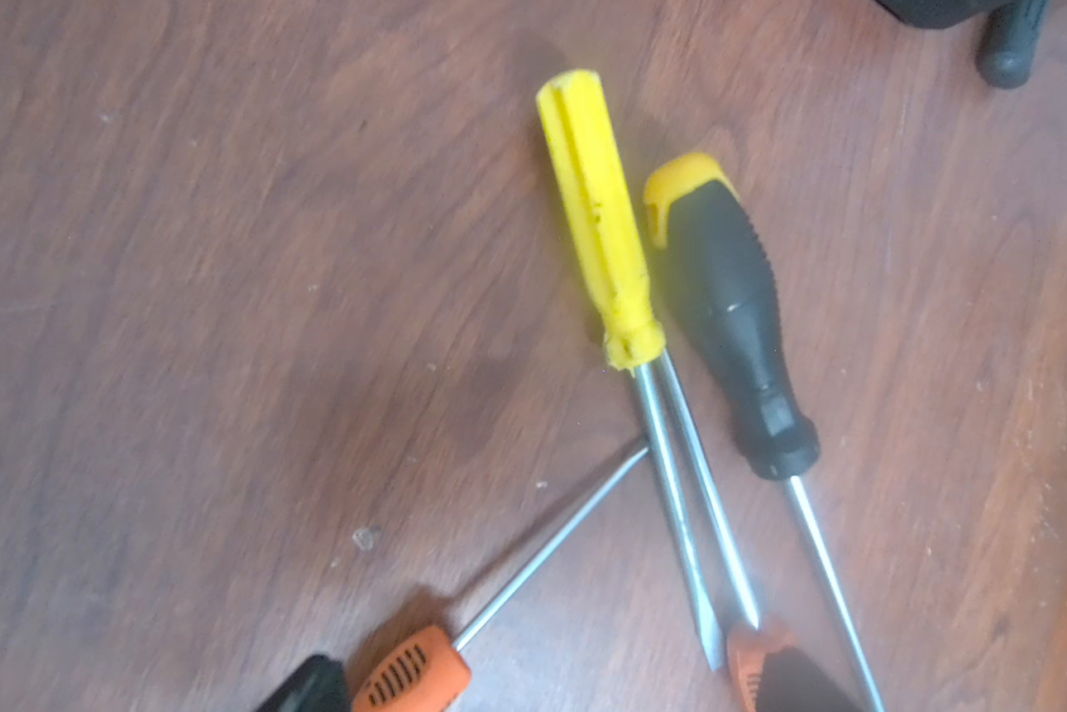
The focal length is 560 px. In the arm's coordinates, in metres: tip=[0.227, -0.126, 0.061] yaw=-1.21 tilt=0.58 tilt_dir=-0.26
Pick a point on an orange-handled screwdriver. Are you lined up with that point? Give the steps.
Orange-handled screwdriver: at (413, 685)
Going straight down, the gripper lands at: (486, 555)
Error right in the picture ~ -0.020 m
Error up in the picture ~ -0.020 m
Picture right, in the arm's axes = (cos(yaw), sin(yaw)) = (cos(-1.21), sin(-1.21)) = (0.353, -0.936)
Picture up, in the arm's axes = (-sin(yaw), cos(yaw)) = (0.936, 0.353)
Move = error right * picture right + error up * picture up = -0.020 * (0.353, -0.936) + (-0.020) * (0.936, 0.353) = (-0.026, 0.012) m
Target = tip + move = (0.227, -0.126) + (-0.026, 0.012) = (0.201, -0.114) m
Length of the move = sqrt((-0.026)**2 + 0.012**2) = 0.029 m
Lined up (within 0.02 m)? 0.029 >= 0.02, so no
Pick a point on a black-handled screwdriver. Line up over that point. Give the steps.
Black-handled screwdriver: at (716, 278)
Going straight down, the gripper lands at: (486, 555)
Error right in the picture ~ 0.053 m
Error up in the picture ~ 0.067 m
Picture right, in the arm's axes = (cos(yaw), sin(yaw)) = (cos(-1.21), sin(-1.21)) = (0.353, -0.936)
Picture up, in the arm's axes = (-sin(yaw), cos(yaw)) = (0.936, 0.353)
Move = error right * picture right + error up * picture up = 0.053 * (0.353, -0.936) + 0.067 * (0.936, 0.353) = (0.081, -0.026) m
Target = tip + move = (0.227, -0.126) + (0.081, -0.026) = (0.308, -0.152) m
Length of the move = sqrt(0.081**2 + (-0.026)**2) = 0.085 m
Already lined up (within 0.02 m)? 0.085 >= 0.02, so no
